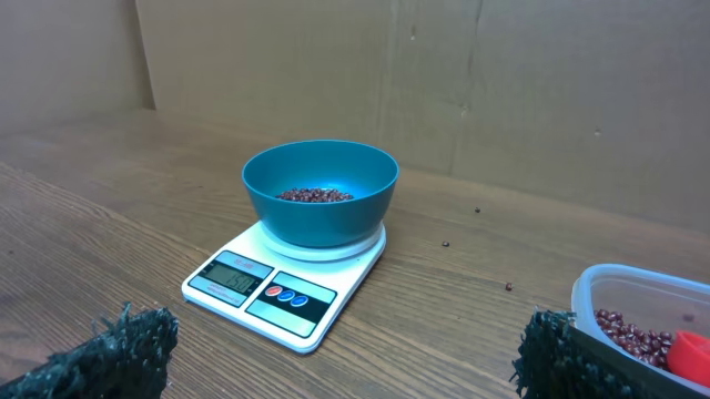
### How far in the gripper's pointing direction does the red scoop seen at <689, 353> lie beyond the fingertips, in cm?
11.8 cm

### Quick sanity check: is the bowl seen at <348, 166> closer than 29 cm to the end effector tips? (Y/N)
N

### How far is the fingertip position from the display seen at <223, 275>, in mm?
301 mm

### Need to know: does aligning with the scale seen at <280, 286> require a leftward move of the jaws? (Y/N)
Y

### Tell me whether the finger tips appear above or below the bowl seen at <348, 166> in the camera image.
below

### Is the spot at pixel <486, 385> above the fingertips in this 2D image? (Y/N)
N

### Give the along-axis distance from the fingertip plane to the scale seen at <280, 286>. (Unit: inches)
8.2 in

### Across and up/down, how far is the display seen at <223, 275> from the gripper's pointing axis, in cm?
13.1 cm to the left, then 15.1 cm down

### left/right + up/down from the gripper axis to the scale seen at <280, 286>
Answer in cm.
7.1 cm to the left, then 15.1 cm down

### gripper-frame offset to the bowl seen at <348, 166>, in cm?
0.7 cm to the left, then 8.6 cm down, then 36.9 cm forward

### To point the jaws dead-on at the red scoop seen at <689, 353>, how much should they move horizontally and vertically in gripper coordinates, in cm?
24.2 cm to the right, then 13.7 cm down

